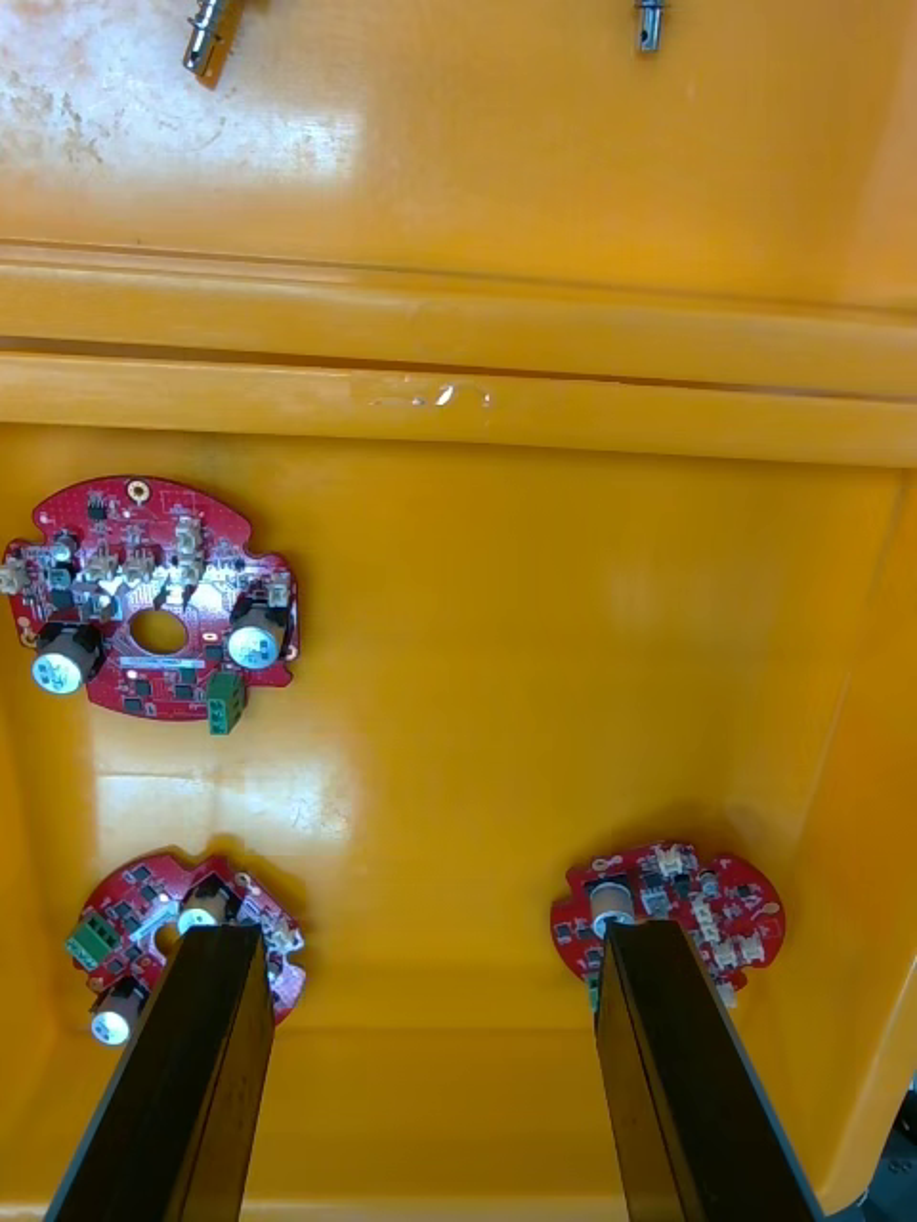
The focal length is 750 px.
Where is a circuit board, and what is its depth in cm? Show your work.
Pixel: (730, 913)
Opposite edges: (556, 902), (783, 934)
Span in pixels = √((783 − 556)² + (934 − 902)²) = 229 px
Physical span ≈ 9.0 cm
Depth = focal length × physical span ÷ span in pixels = 750 × 9.0 ÷ 229 = 29.5 cm
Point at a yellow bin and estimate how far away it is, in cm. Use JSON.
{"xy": [574, 440], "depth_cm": 17.1}
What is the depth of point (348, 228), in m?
0.21
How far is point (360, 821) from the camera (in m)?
0.28
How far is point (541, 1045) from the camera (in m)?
0.33
